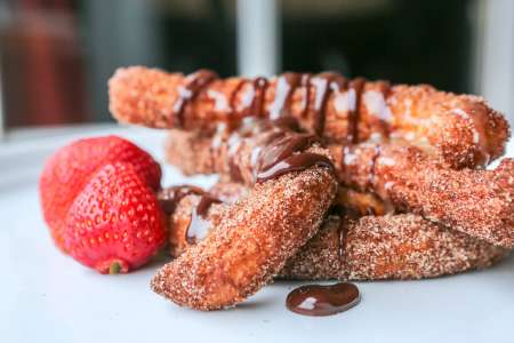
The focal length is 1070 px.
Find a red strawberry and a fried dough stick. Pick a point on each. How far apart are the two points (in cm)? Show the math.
Red strawberry: at (80, 172), depth ≈ 31.2 cm
Fried dough stick: at (314, 108), depth ≈ 32.8 cm
Difference in the image plane ≈ 7.2 cm
Depth difference = 32.8 − 31.2 = 1.6 cm
Distance = √(difference in the image plane² + depth difference²) = √(7.2² + 1.6²) = 7.4 cm
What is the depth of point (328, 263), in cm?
28.2
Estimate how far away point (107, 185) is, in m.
0.291
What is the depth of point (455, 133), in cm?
28.8
